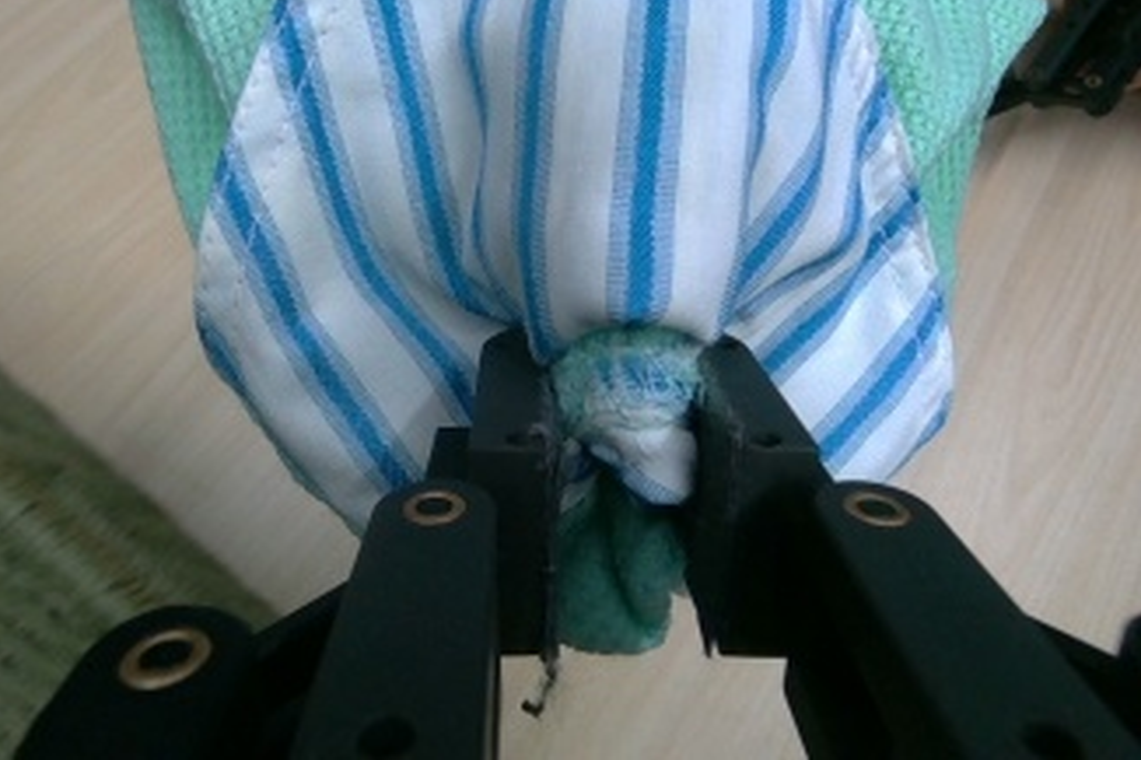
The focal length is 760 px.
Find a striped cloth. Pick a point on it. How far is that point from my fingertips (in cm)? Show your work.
Where the fingertips would meet: pixel (607, 390), depth: about 11.4 cm
Striped cloth: pixel (572, 145), depth: about 8.0 cm
Forward = object depth - fingertip depth = 8.0 - 11.4 = -3.4 cm
Right of the fingertips: about -0.6 cm
Down from the fingertips: about -2.8 cm
Total distance = sqrt(forward^2 + right^2 + down^2) = sqrt((-3.4)^2 + (-0.6)^2 + (-2.8)^2) = 4.4 cm
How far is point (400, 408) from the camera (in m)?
0.103
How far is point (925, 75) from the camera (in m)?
0.103
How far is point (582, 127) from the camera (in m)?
0.080
